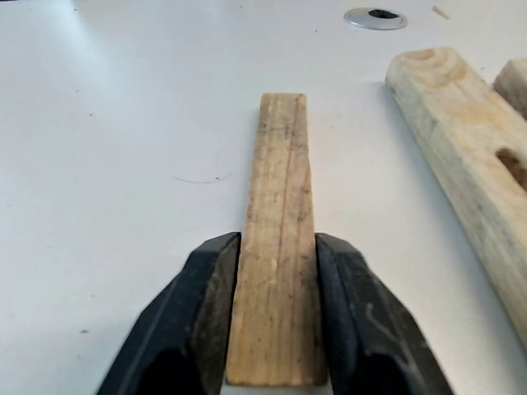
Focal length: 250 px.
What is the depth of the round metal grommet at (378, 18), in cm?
23.8
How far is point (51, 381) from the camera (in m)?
0.08
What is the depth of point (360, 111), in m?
0.16
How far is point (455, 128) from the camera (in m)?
0.12
